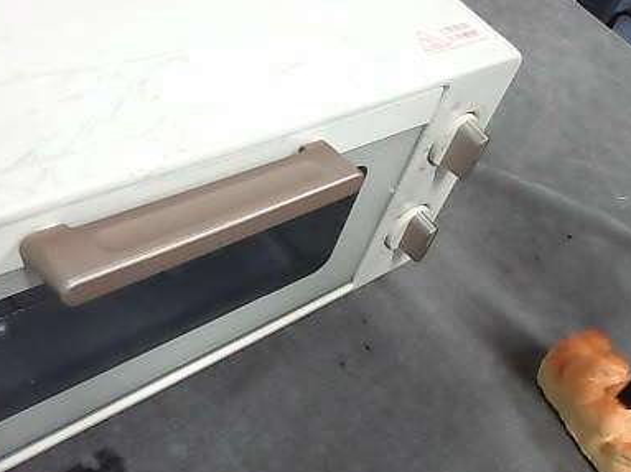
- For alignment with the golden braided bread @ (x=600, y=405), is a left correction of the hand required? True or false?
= false
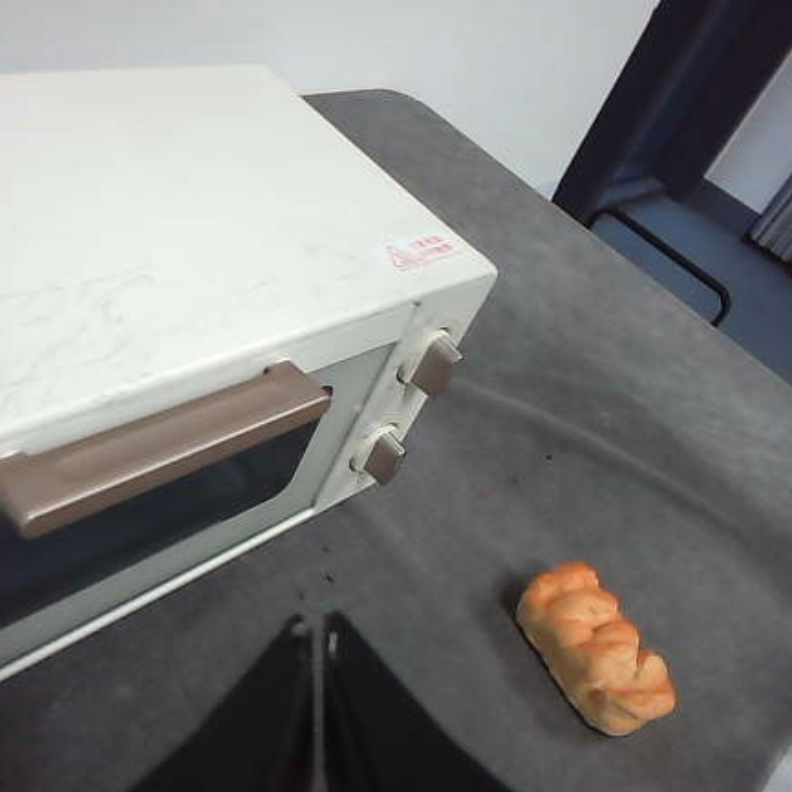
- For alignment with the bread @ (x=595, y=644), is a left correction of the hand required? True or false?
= false
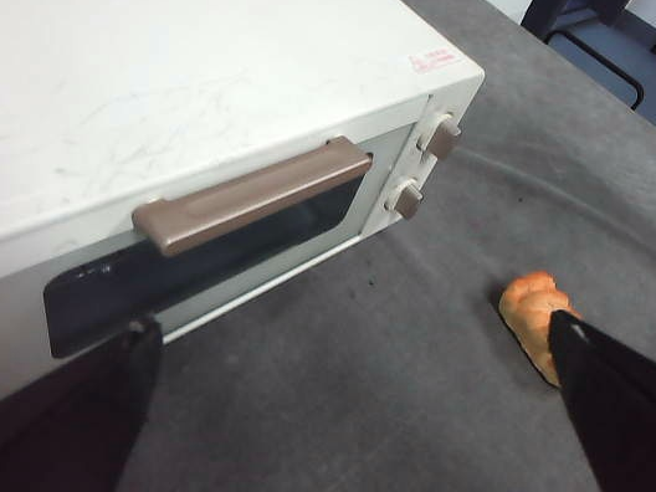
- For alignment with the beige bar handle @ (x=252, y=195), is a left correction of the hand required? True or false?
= true
